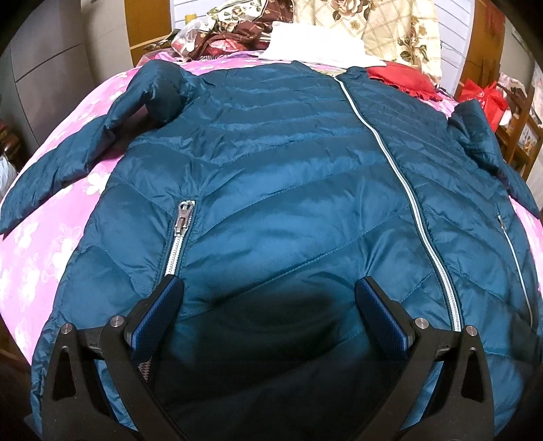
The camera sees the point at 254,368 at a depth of 7.4 centimeters.
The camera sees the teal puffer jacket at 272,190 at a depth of 12.7 centimeters.
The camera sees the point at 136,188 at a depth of 12.6 centimeters.
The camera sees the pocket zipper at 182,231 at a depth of 11.4 centimeters.
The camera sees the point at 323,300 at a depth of 9.3 centimeters.
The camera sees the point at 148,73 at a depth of 16.5 centimeters.
